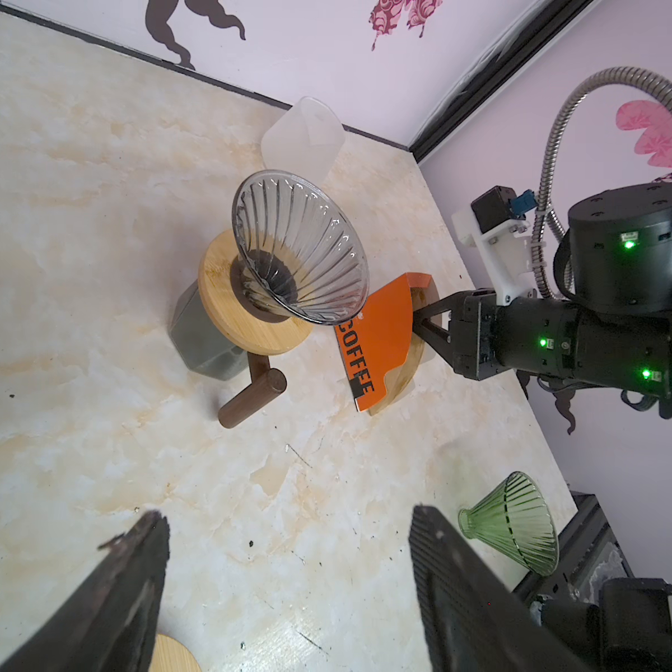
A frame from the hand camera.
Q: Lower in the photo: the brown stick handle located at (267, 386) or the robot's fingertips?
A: the robot's fingertips
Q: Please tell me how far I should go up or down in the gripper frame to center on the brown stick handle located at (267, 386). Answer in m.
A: 0.076 meters down
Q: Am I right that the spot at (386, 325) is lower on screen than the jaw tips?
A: no
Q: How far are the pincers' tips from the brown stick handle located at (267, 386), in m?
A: 0.182 meters
